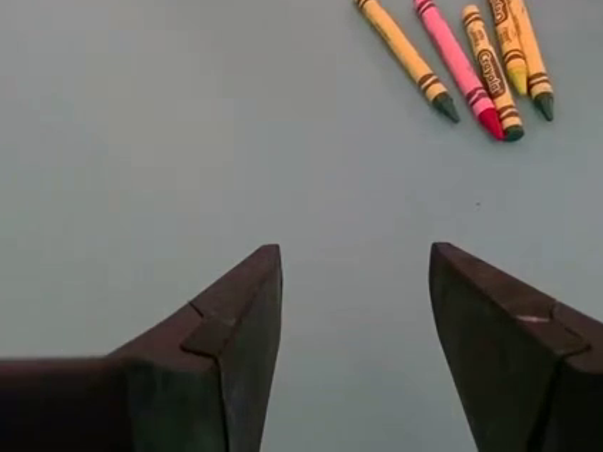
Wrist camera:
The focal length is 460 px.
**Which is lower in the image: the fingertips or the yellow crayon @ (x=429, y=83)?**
The fingertips are lower in the image.

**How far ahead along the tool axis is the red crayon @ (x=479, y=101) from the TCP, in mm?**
103 mm forward.

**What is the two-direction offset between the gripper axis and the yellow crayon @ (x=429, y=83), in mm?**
It's 41 mm right and 30 mm up in the gripper's frame.

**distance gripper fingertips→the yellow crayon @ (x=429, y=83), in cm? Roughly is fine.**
The gap is 12 cm.

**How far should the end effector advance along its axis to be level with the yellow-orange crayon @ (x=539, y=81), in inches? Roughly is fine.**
4 in forward.

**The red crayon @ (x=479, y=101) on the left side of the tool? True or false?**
false

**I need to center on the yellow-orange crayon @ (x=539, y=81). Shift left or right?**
I'd say right.

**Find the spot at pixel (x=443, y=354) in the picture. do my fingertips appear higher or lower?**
The fingertips are higher in the picture.

